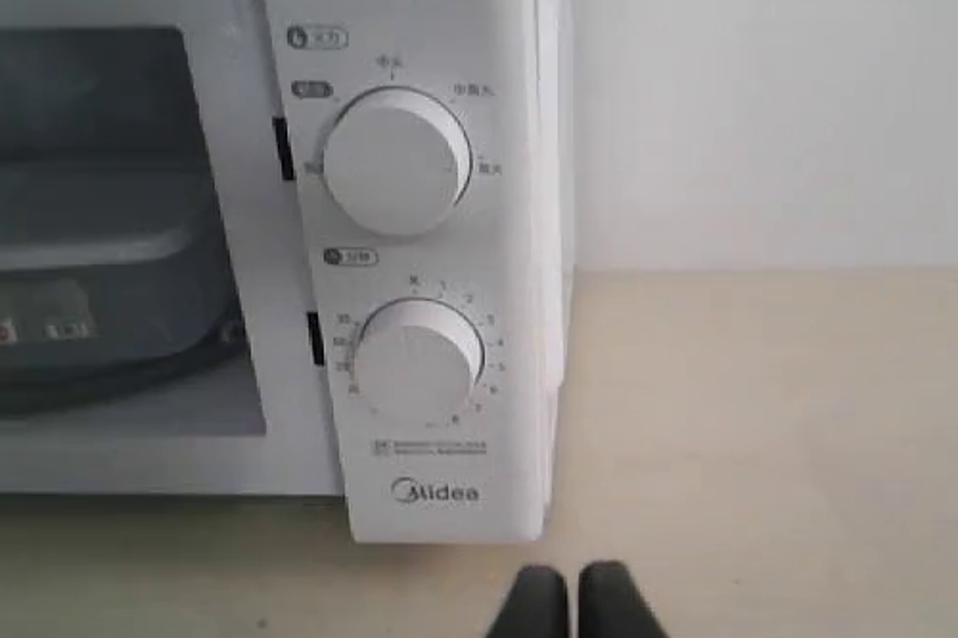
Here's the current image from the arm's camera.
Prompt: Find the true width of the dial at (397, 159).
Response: Approximately 4.6 cm.

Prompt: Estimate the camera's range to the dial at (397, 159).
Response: Approximately 30.2 cm.

